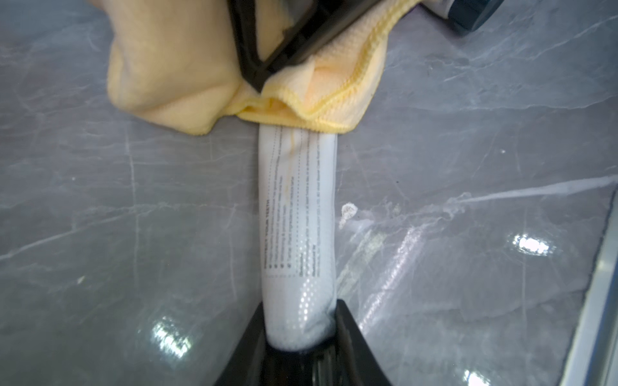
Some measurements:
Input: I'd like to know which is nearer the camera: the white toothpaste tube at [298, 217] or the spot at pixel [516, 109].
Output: the white toothpaste tube at [298, 217]
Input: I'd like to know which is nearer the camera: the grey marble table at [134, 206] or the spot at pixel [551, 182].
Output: the grey marble table at [134, 206]
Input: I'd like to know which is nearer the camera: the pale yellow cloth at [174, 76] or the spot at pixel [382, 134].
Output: the pale yellow cloth at [174, 76]
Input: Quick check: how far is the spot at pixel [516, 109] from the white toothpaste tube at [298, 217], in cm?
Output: 16.1 centimetres
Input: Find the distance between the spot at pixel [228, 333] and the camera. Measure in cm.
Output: 9.5 centimetres
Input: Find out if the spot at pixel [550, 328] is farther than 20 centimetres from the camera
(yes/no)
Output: no
